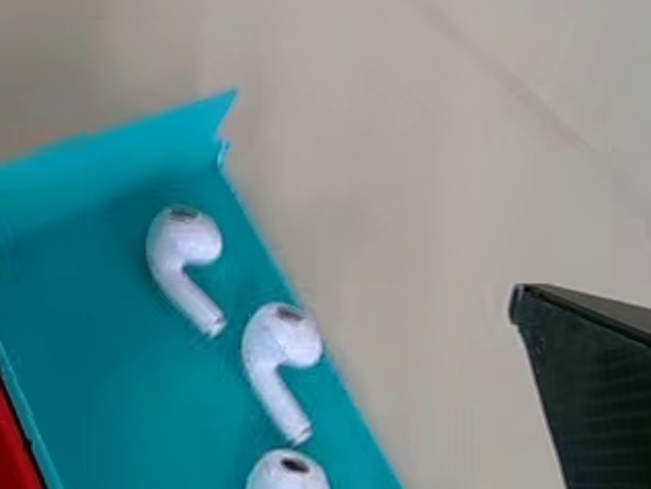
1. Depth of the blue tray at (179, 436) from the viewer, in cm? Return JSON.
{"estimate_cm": 18.9}
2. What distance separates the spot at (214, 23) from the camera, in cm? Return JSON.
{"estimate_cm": 24.4}
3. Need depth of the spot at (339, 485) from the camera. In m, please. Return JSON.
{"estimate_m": 0.197}
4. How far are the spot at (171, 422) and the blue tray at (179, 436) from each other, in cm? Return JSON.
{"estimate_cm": 0.4}
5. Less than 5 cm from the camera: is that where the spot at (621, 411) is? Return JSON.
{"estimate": false}
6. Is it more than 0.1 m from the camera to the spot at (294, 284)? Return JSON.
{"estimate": true}
